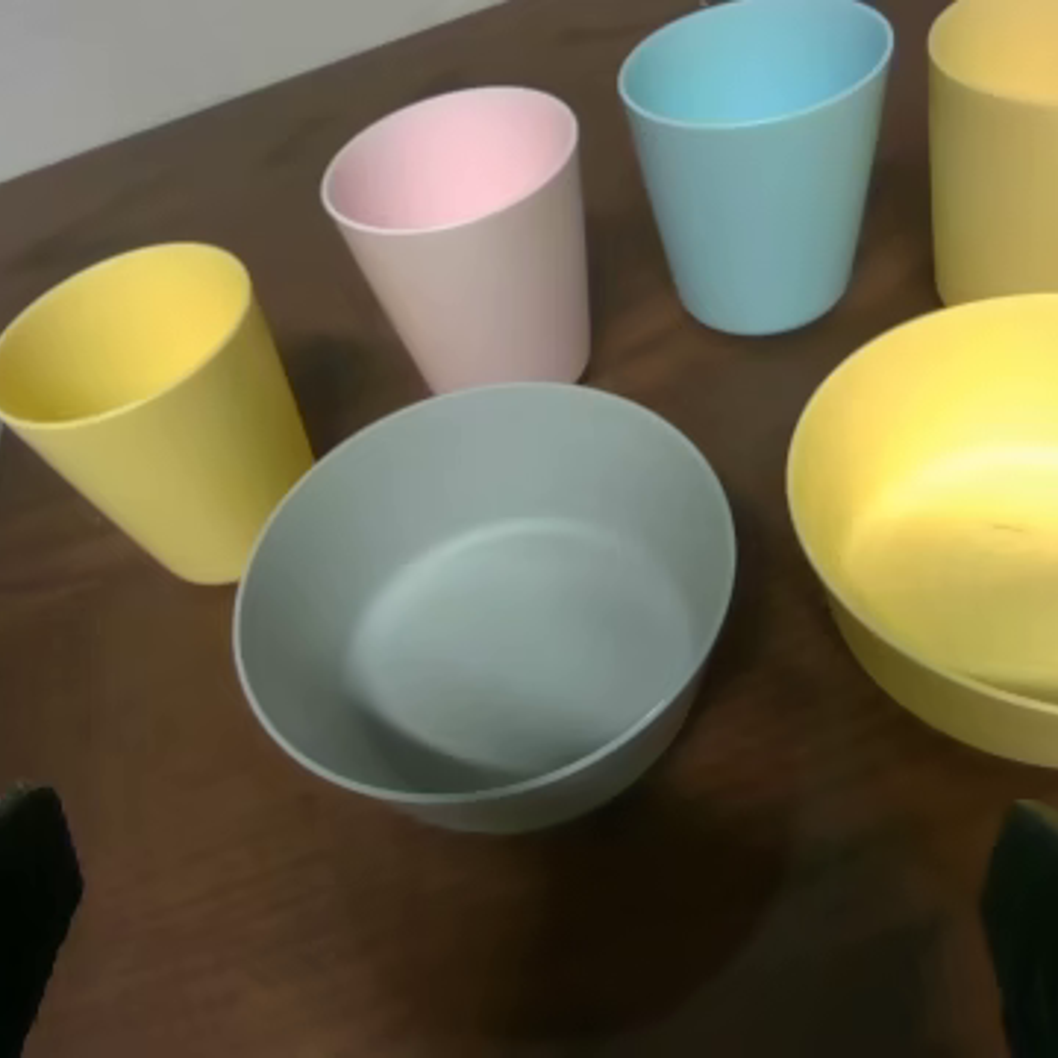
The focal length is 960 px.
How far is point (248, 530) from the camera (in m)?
0.28
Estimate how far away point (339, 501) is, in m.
0.26
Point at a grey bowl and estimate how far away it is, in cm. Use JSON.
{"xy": [486, 592], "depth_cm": 27.3}
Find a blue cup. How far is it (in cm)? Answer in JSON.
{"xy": [753, 74], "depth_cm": 30.1}
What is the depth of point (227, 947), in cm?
22.4
